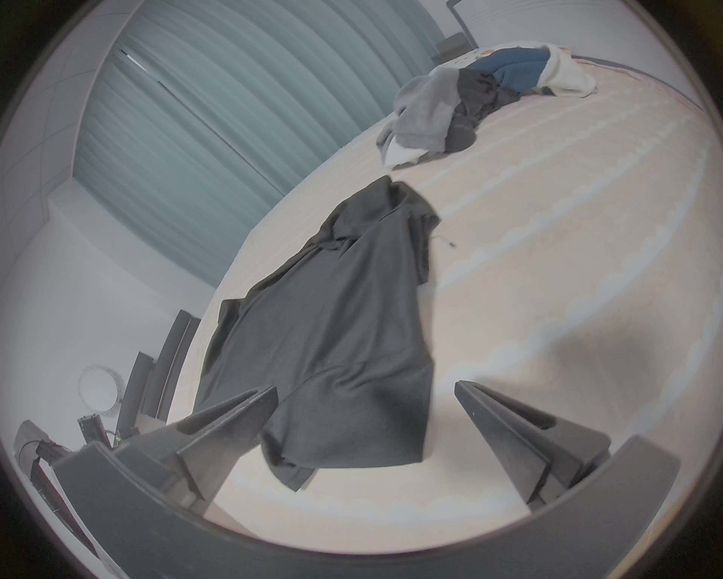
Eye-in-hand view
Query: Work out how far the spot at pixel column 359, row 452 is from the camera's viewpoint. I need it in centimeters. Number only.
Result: 10.6
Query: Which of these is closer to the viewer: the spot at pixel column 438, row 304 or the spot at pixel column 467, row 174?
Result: spot at pixel column 438, row 304
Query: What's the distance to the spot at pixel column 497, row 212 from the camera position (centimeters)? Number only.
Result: 14.9
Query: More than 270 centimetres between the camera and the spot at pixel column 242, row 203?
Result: No
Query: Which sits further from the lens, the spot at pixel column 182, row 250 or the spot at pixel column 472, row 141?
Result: spot at pixel column 182, row 250
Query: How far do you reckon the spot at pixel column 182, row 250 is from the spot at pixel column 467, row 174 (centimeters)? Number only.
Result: 261.8
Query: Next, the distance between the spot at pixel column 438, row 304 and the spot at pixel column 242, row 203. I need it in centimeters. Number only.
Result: 184.9
